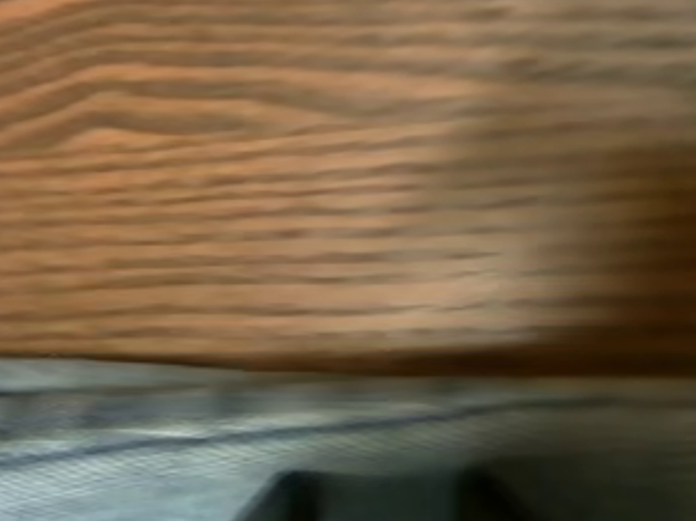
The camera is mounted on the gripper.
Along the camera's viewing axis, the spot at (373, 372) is 11 cm out.
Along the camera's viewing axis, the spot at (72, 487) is 12 cm out.
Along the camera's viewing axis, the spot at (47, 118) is 12 cm out.
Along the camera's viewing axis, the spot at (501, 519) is 8 cm out.
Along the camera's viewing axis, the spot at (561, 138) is 10 cm out.
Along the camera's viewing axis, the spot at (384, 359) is 11 cm out.
